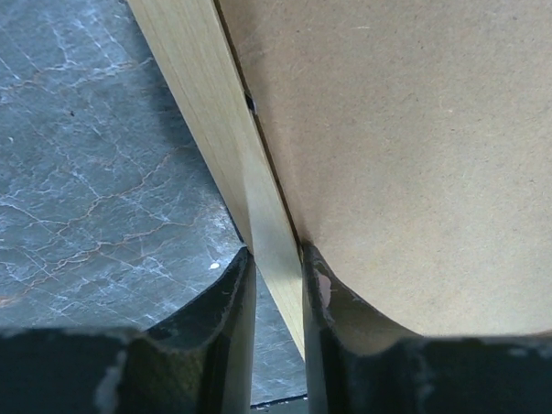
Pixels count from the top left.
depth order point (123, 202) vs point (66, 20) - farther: point (123, 202)
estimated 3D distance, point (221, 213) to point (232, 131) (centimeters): 4
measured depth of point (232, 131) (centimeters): 11
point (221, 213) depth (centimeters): 14
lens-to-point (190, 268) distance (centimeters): 16
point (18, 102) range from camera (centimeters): 10
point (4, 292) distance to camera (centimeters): 15
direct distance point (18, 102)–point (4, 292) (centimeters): 9
